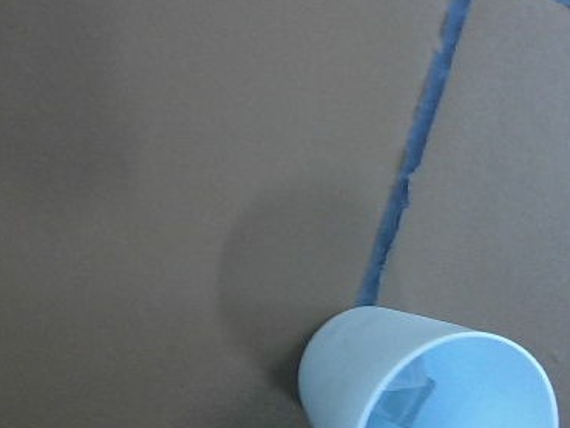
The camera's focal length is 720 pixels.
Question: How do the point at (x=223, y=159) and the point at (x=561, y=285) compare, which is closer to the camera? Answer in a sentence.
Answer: The nearer one is the point at (x=223, y=159).

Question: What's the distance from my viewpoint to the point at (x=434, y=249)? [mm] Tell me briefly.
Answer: 320 millimeters from the camera.

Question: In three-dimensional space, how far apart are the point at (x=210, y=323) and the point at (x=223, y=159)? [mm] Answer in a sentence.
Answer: The distance is about 66 millimeters.

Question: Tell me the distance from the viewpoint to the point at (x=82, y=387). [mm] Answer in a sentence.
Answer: That's 280 millimeters.

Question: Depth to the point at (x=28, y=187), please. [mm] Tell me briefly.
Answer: 265 millimeters, roughly.

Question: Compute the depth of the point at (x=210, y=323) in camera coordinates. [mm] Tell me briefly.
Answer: Close to 292 millimeters.

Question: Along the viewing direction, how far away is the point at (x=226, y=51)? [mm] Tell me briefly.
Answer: Estimated at 281 millimeters.

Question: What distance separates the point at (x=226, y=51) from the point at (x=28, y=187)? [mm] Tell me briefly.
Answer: 90 millimeters or so.

